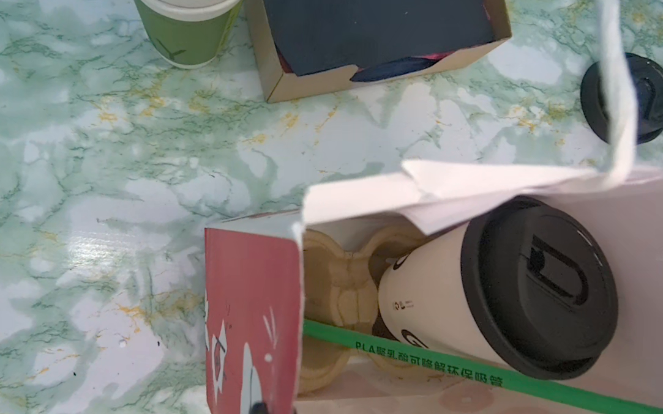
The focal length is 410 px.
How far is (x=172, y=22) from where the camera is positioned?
0.782ft

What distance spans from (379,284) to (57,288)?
24.1cm

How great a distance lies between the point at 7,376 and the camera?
0.26 m

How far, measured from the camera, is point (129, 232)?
29.8cm

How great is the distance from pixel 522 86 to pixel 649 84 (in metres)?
0.13

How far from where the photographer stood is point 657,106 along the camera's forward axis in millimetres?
466

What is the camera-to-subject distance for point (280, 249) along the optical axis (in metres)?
0.09

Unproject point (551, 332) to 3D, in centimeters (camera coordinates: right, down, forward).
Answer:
(10.1, 5.5, 21.6)

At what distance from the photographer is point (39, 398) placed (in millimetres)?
266

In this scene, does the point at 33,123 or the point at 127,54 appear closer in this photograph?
the point at 33,123

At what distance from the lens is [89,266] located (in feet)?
0.94

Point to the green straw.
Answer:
(514, 380)

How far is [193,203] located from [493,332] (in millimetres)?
221

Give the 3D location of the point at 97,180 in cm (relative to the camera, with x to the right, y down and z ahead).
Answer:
(-18.2, -2.0, 29.2)

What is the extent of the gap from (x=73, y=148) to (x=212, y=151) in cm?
10.8

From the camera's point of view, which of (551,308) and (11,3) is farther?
(11,3)

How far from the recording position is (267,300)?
93 millimetres
